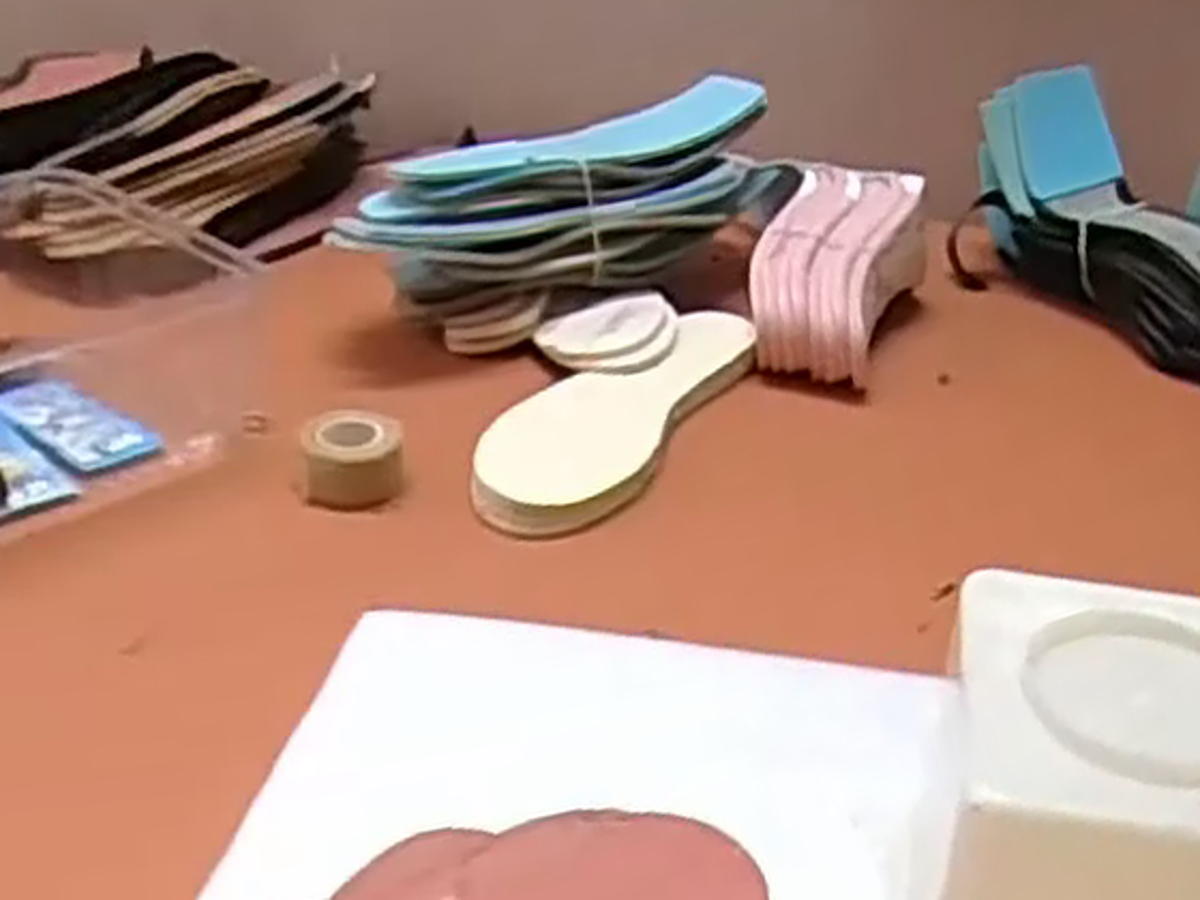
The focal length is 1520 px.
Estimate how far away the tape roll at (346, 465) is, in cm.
71.5
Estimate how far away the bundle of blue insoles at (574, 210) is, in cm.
89.4
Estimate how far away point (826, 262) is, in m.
0.88
